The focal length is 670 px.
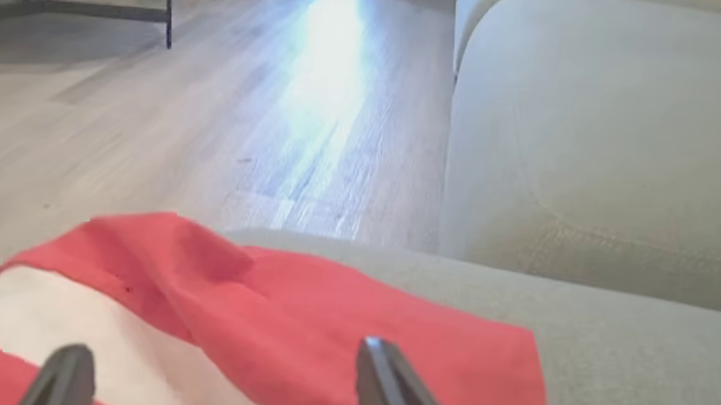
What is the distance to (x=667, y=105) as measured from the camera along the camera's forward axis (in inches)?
32.78

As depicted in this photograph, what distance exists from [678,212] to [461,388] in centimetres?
45.4

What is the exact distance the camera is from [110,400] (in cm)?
16.0

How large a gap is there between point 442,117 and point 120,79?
90.6cm

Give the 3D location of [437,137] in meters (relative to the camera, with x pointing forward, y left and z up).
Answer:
(1.794, -0.185, 0.157)

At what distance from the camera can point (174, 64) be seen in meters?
2.058

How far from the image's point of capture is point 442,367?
0.217 meters

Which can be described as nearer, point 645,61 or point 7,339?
point 7,339

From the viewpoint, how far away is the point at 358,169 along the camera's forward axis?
5.040ft

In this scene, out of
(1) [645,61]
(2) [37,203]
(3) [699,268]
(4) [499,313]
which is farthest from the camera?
(2) [37,203]

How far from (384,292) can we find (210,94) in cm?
167.8

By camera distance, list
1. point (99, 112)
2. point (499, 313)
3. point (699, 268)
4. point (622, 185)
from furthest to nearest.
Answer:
point (99, 112) > point (622, 185) > point (699, 268) > point (499, 313)

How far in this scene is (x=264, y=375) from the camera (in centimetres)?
15.6

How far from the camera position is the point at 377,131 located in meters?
1.763

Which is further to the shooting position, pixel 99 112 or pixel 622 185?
pixel 99 112

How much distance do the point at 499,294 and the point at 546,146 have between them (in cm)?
35.6

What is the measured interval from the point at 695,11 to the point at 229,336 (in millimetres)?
1514

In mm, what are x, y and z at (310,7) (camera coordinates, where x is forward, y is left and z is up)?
(3072, 229, 846)

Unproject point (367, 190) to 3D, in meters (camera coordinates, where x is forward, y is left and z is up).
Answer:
(1.440, -0.012, 0.022)

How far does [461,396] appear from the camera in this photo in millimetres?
211

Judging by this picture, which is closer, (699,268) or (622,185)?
(699,268)

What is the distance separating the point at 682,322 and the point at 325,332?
0.903ft

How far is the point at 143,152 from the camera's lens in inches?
56.50
